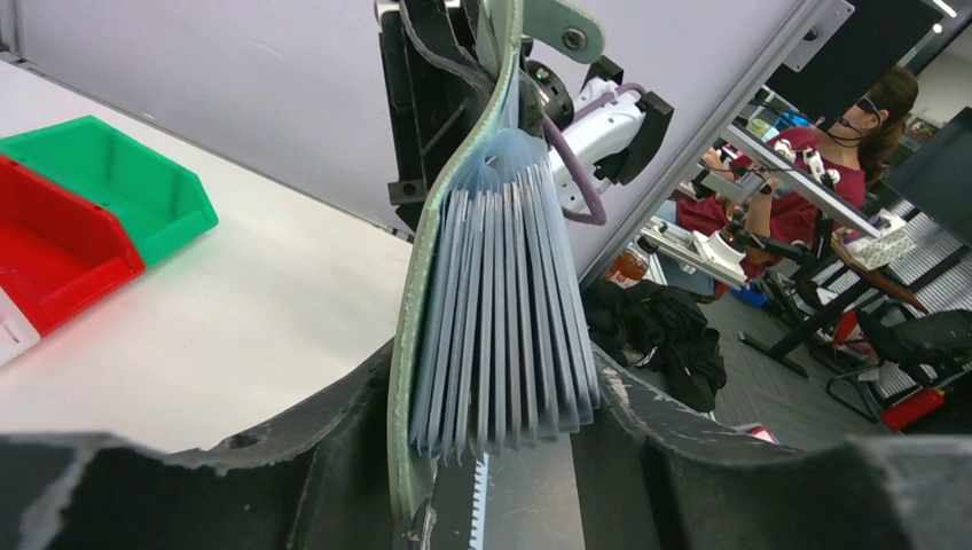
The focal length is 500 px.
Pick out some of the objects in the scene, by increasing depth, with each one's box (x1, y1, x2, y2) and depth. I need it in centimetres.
- white basket: [0, 289, 40, 366]; 42.5 cm
- red plastic bin: [0, 156, 146, 337]; 53.1 cm
- green plastic bin: [0, 117, 218, 267]; 62.8 cm
- black monitor: [767, 0, 943, 123]; 79.2 cm
- black cloth: [582, 281, 727, 412]; 92.3 cm
- plastic jar: [603, 238, 652, 289]; 98.0 cm
- white basket: [845, 210, 916, 270]; 286.3 cm
- black office chair: [825, 301, 972, 423]; 329.1 cm

